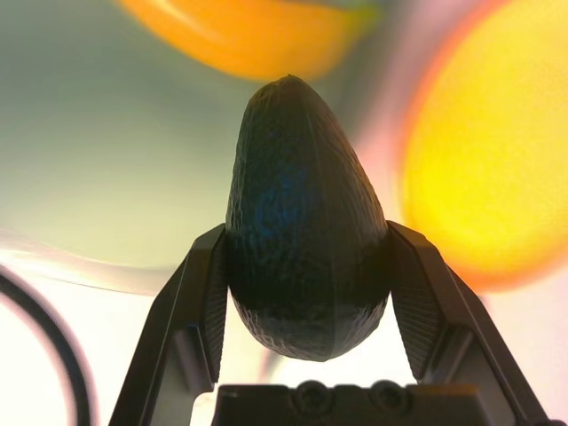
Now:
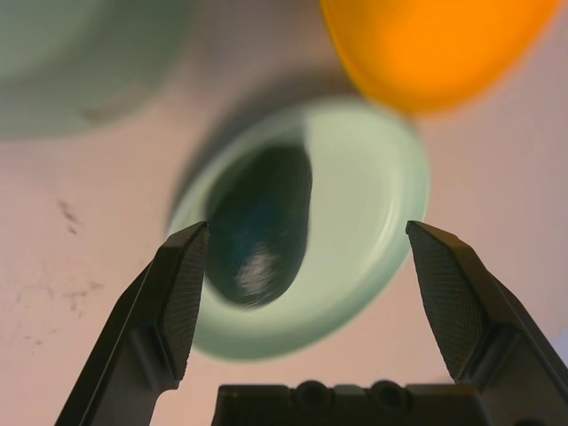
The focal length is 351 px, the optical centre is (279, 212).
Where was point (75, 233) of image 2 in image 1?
hidden
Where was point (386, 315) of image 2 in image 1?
out of view
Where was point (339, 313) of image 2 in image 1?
out of view
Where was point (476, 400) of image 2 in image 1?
on the gripper
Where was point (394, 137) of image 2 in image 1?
hidden
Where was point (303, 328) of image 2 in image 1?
out of view
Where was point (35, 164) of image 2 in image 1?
hidden
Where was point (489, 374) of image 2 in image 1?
on the gripper
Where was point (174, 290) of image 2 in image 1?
on the gripper
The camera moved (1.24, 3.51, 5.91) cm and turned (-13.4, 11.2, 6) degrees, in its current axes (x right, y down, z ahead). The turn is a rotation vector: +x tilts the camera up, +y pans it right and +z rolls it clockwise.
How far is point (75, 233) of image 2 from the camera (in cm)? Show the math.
Same point in image 1: hidden, so can't triangulate
Estimated depth ≈ 18.7 cm
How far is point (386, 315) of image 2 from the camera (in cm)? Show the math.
Same point in image 1: out of view, so can't triangulate
Estimated depth ≈ 37.2 cm
